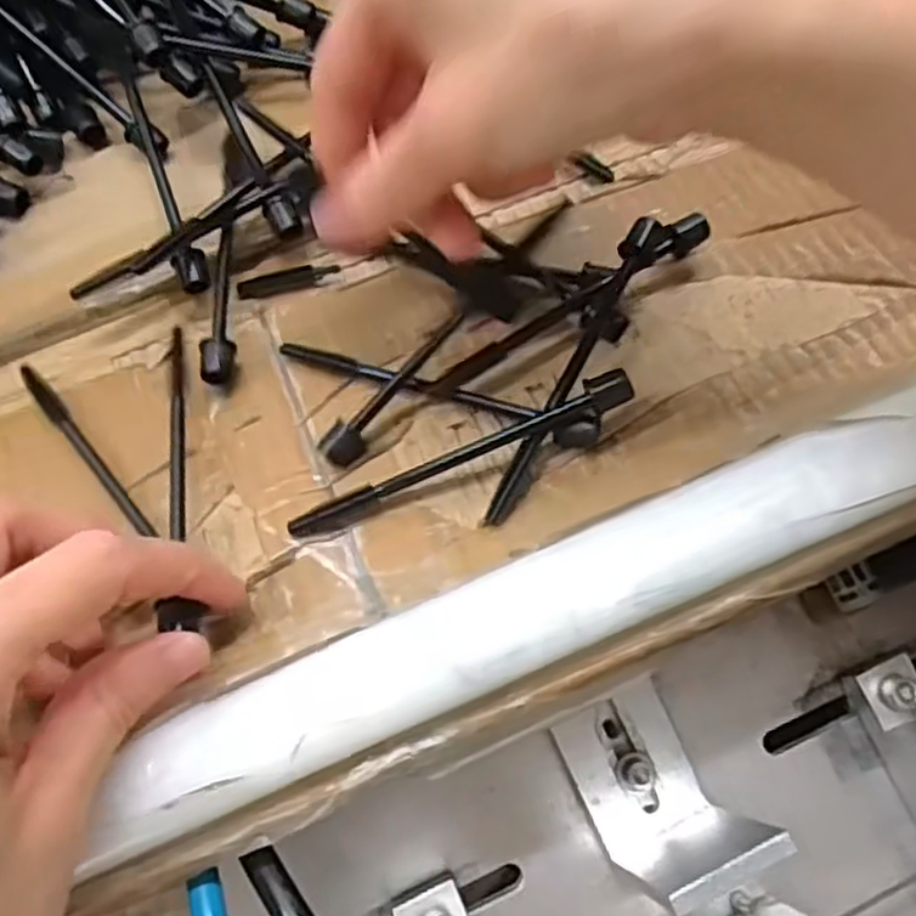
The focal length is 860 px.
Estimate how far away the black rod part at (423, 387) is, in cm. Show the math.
Edges: (281, 345), (595, 442)
Physical size ≈ 9.6 cm
Size in pixels = √((595 − 281)² + (442 − 345)²) = 329 px
Depth = focal length × physical size ÷ size in pixels = 860 × 9.6 ÷ 329 = 25.1 cm
